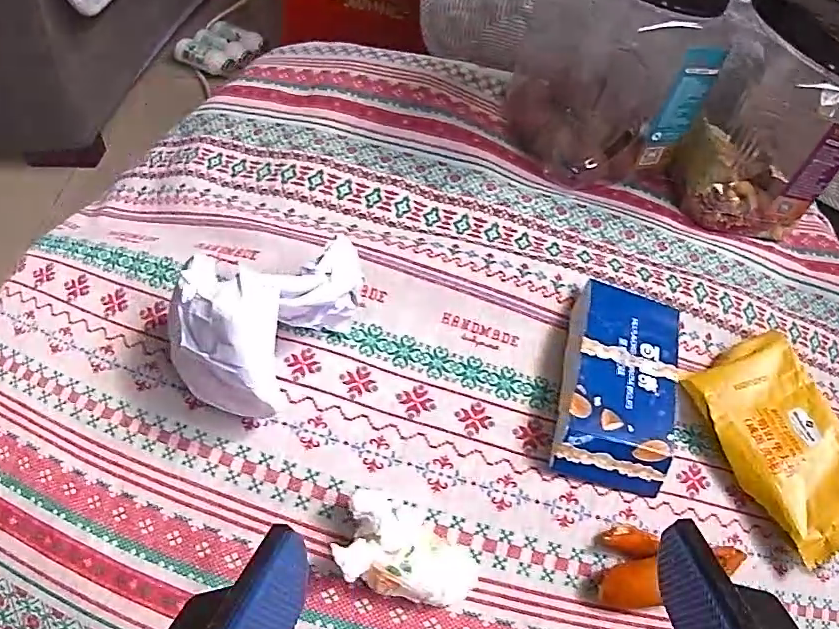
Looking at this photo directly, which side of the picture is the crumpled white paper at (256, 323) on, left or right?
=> left
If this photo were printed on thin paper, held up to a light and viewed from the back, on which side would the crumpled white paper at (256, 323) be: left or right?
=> right
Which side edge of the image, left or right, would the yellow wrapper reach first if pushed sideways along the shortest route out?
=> right
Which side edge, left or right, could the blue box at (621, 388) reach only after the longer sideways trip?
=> left
